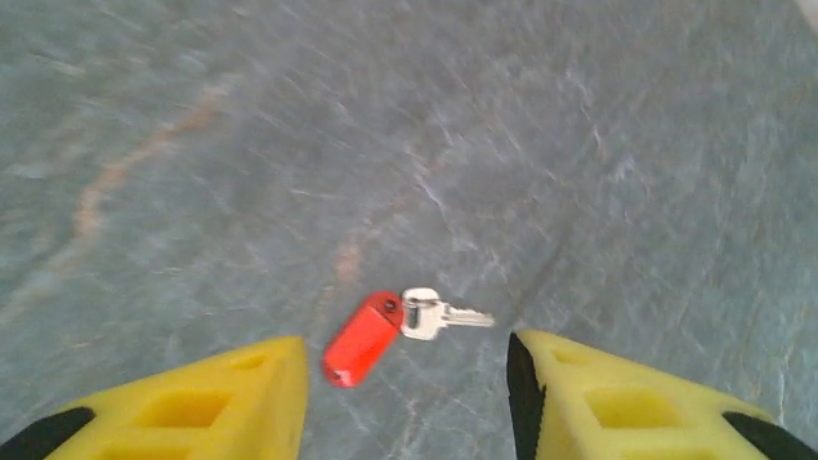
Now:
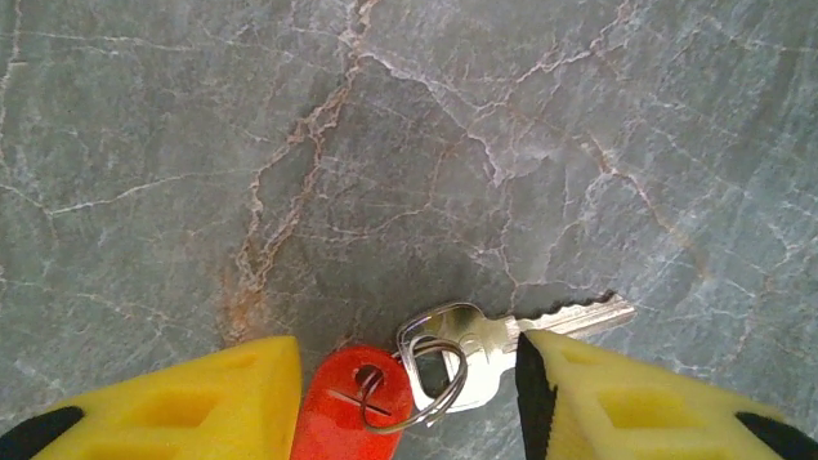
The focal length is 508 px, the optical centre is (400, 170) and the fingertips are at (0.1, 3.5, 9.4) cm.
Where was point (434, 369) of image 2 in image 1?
[412, 316]
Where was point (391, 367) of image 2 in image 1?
[399, 305]
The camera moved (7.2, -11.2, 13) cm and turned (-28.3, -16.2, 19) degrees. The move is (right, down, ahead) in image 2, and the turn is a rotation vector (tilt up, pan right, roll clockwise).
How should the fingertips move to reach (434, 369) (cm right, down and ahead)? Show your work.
In image 1: (412, 316)
Lens distortion: small
With the camera's turn undone = (412, 316) rotated by (28.3, 16.2, -19) degrees = (567, 26)
Disparity in y = 26 - 369 = -343 px
Pixels from centre = 26 - 170 = -144 px
Depth = (focal length * move down - pixels from centre * move ahead) / disparity = (508 * (-11.2) - (-144) * 13) / (-343) = (-5689.6 - (-1872)) / (-343) = -3817.6 / (-343) = 11.1 cm
Right of the camera = (x - centre x) * depth / focal length = (434 - 400) * 11.1 / 508 = 0.7 cm
Down from the camera = (y - centre y) * depth / focal length = (369 - 170) * 11.1 / 508 = 4.3 cm
Offset = (right, down, depth) - fingertips = (0.7, 4.3, 11.1) - (0.1, 3.5, 9.4) = (0.6, 0.8, 1.7) cm
Would closing now pinch that exact spot? maybe
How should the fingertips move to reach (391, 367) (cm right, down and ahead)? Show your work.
In image 1: (399, 305)
Lens distortion: small
With the camera's turn undone = (399, 305) rotated by (28.3, 16.2, -19) degrees = (550, 19)
Disparity in y = 19 - 367 = -348 px
Pixels from centre = 19 - 170 = -151 px
Depth = (focal length * move down - pixels from centre * move ahead) / disparity = (508 * (-11.2) - (-151) * 13) / (-348) = (-5689.6 - (-1963)) / (-348) = -3726.6 / (-348) = 10.7 cm
Right of the camera = (x - centre x) * depth / focal length = (391 - 400) * 10.7 / 508 = -0.2 cm
Down from the camera = (y - centre y) * depth / focal length = (367 - 170) * 10.7 / 508 = 4.1 cm
Offset = (right, down, depth) - fingertips = (-0.2, 4.1, 10.7) - (0.1, 3.5, 9.4) = (-0.3, 0.6, 1.3) cm
Would closing now pinch that exact spot? maybe
